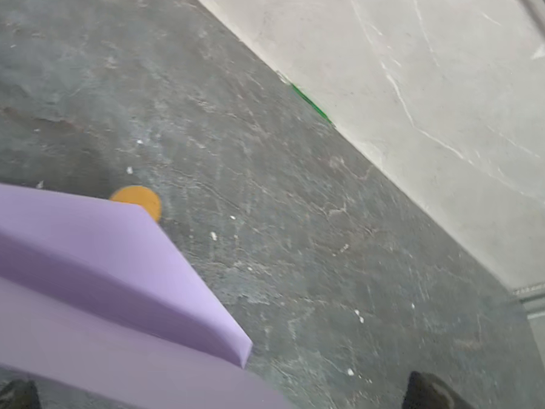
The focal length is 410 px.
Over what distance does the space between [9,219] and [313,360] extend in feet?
0.73

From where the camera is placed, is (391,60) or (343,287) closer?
(343,287)

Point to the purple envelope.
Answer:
(34, 269)

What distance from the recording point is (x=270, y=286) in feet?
1.01

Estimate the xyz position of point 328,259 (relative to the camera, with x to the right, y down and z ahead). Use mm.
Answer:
(48, 44, 379)

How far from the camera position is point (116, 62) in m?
0.28

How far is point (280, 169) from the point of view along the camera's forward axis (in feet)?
1.25

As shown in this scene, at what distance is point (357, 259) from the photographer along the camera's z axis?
41.4 cm

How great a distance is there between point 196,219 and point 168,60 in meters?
0.13

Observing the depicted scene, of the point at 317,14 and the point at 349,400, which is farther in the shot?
the point at 317,14

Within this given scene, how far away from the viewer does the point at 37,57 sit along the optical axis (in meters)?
0.23

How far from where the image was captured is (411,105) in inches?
20.14

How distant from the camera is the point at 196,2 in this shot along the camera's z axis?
0.39 metres

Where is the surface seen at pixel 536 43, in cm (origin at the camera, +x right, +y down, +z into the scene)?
(27.1, -15.8, 45.1)

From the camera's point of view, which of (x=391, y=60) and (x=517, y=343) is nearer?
(x=391, y=60)

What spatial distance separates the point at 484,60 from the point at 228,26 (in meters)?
0.28

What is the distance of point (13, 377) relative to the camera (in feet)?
0.55

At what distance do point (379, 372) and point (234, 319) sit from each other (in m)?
0.16
